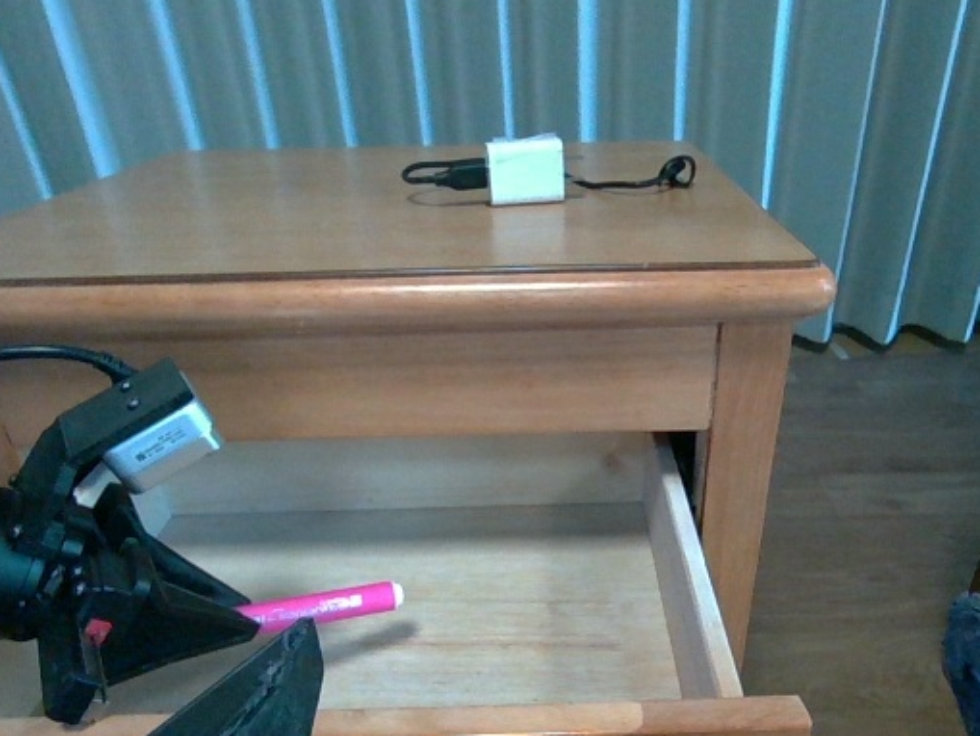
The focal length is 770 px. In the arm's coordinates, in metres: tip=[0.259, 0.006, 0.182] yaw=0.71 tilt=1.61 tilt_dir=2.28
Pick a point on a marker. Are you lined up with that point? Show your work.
Marker: pixel (330, 607)
Going straight down, the gripper lands: below the image
Offset right in the image: about -0.128 m
Offset up in the image: about 0.224 m
Image right, in the arm's axes = (cos(yaw), sin(yaw)) = (cos(0.71), sin(0.71)) = (0.758, 0.652)
Image up, in the arm's axes = (-sin(yaw), cos(yaw)) = (-0.652, 0.758)
Move = offset right * image right + offset up * image up = -0.128 * (0.758, 0.652) + 0.224 * (-0.652, 0.758) = (-0.243, 0.086) m
Goal = tip + move = (0.259, 0.006) + (-0.243, 0.086) = (0.016, 0.092) m
Distance to move = sqrt((-0.243)^2 + 0.086^2) = 0.258 m
Lined up (within 0.02 m)? 0.258 >= 0.02, so no
